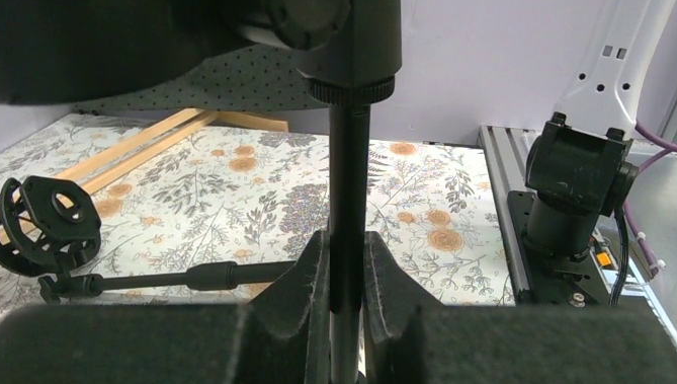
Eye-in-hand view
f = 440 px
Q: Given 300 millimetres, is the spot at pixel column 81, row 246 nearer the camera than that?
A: no
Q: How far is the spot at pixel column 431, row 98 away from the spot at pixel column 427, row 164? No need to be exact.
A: about 156 millimetres
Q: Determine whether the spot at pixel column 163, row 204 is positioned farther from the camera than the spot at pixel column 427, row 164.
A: no
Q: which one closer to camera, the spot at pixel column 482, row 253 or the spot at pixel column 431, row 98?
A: the spot at pixel column 482, row 253
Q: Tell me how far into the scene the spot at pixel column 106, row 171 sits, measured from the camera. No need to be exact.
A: about 580 millimetres
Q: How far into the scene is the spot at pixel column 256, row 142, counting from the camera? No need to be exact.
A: about 678 millimetres
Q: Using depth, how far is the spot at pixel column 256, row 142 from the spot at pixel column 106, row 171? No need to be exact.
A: about 209 millimetres
